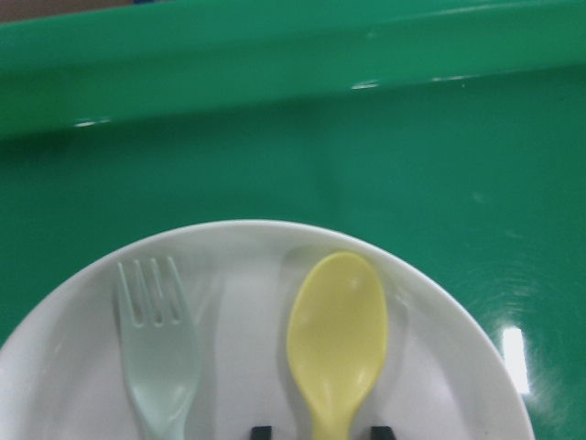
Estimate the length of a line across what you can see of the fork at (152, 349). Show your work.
Actual size ≈ 2.5 cm
Opposite edges: (121, 353), (197, 344)
Size in pixels = √((197 − 121)² + (353 − 344)²) = 77 px
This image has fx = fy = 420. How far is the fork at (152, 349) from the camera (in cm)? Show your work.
Depth = focal length × actual size / size in pixels = 420 × 2.5 / 77 = 13.6 cm
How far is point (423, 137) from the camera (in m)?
0.155
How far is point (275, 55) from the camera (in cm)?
12.9
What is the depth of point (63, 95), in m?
0.133
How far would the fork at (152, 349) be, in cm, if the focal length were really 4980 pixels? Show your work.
Depth = focal length × actual size / size in pixels = 4980 × 2.5 / 77 = 161.7 cm
